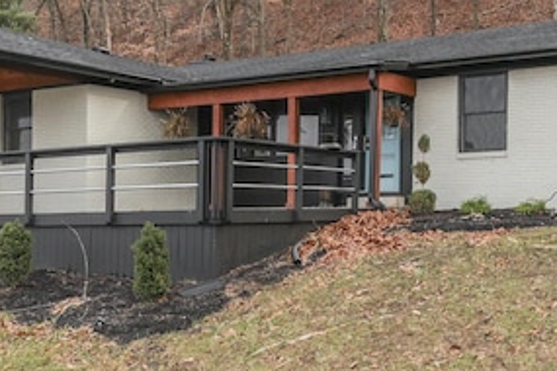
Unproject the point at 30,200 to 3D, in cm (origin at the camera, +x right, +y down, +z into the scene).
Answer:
(-372, 22, 1193)

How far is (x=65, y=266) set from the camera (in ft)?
37.6

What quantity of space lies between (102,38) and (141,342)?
2444 centimetres

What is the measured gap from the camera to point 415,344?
6.53m

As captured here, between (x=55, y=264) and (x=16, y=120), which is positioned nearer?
(x=55, y=264)

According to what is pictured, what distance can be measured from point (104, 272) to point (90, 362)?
342cm

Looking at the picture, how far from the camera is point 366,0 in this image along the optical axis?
30.4m

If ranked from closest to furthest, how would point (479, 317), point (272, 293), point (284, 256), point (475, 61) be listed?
point (479, 317) → point (272, 293) → point (284, 256) → point (475, 61)

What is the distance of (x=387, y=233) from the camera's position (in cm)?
1113

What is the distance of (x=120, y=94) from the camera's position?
15.3 meters

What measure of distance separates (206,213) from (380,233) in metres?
2.54

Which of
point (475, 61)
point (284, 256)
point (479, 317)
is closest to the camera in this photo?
point (479, 317)

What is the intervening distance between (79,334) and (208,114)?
8.60 metres

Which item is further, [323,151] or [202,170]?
[323,151]

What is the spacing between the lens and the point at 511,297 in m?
7.27

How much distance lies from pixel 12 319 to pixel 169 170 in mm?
6568

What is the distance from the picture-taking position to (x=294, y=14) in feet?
104

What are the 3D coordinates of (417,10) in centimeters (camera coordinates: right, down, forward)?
(510, -645, 2937)

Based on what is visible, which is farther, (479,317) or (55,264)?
(55,264)

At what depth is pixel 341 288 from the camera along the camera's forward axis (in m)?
8.49

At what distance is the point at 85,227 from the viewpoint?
37.0 feet

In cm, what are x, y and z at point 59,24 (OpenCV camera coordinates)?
(-879, -647, 3173)

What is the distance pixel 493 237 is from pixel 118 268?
498cm
